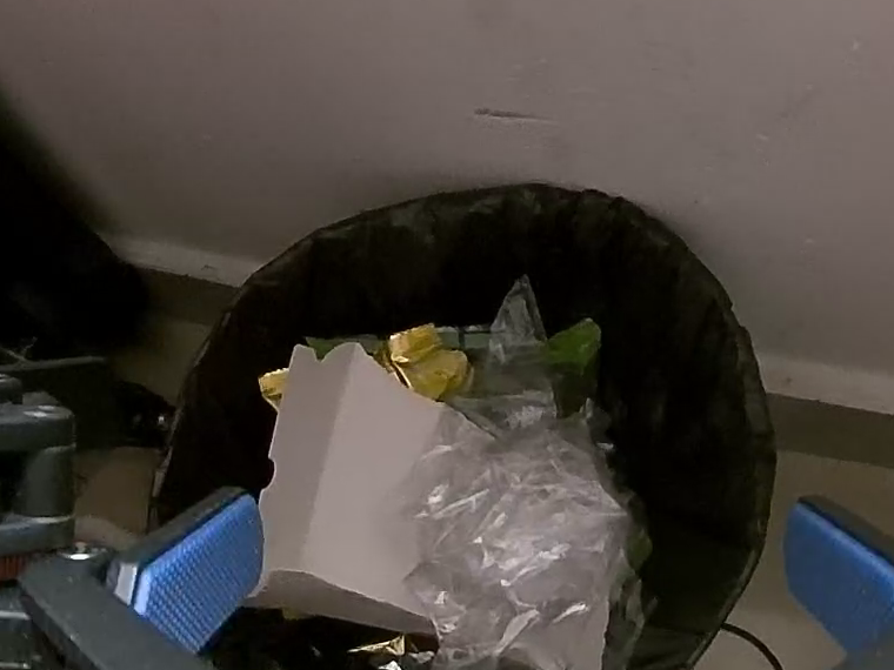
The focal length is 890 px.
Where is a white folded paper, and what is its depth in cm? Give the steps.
Position in the image: (342, 482)
Edges: (336, 616), (378, 363)
Apparent size = √((378 − 336)² + (616 − 363)²) = 256 px
Real size ≈ 12.7 cm
Distance = focal length × real size ÷ apparent size = 890 × 12.7 ÷ 256 = 44.2 cm
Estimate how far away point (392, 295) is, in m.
0.45
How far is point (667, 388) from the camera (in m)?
0.44
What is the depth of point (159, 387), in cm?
64.5
